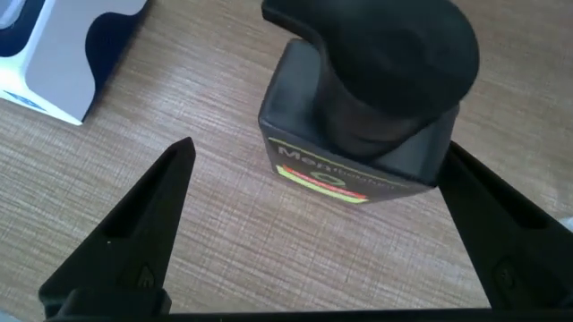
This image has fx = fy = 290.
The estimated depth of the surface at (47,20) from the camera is 145 millimetres.
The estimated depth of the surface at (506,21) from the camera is 213 millimetres.
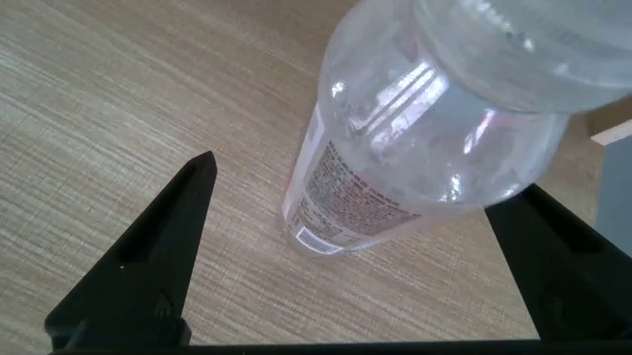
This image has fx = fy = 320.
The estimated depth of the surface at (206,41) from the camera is 246 millimetres.
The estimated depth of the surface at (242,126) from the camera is 229 millimetres.
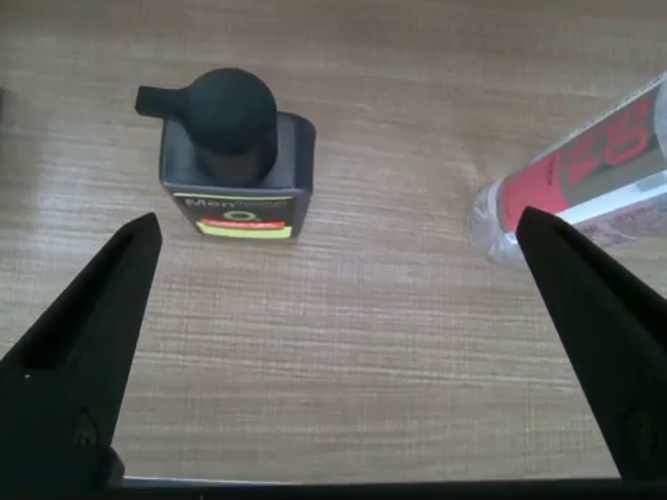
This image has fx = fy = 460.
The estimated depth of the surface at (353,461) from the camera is 263 millimetres.
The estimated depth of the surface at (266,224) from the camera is 230 millimetres.
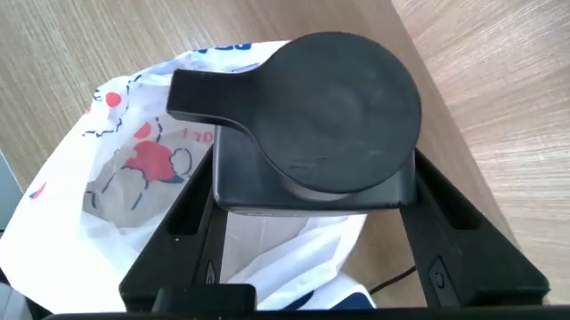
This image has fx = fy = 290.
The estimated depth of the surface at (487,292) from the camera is 64 millimetres.
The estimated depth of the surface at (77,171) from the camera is 168 millimetres.
